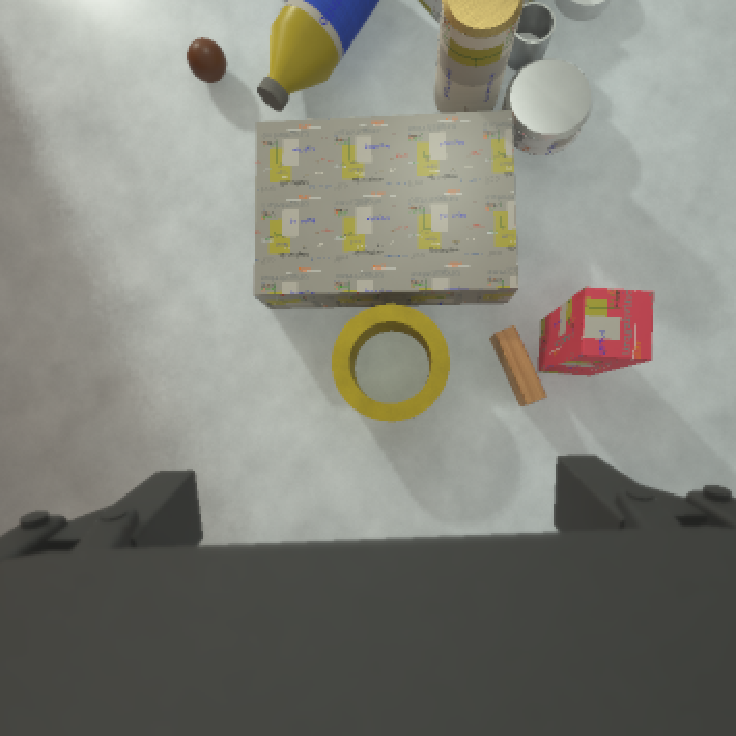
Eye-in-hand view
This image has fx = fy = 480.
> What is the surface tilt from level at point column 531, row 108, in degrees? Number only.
0
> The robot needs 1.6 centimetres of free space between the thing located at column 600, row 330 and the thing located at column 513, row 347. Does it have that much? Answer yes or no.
No
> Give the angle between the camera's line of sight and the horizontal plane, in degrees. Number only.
82
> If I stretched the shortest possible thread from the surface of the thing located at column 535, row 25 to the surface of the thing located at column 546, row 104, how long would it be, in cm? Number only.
1.0
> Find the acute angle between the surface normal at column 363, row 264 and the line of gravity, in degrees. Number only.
0
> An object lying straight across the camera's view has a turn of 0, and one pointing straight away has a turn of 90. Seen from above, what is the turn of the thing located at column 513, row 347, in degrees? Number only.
67
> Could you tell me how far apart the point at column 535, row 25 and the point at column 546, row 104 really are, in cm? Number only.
9.9
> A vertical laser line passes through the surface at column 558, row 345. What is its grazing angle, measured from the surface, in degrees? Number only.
0
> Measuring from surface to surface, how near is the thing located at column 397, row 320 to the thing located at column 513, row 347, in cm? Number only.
4.8
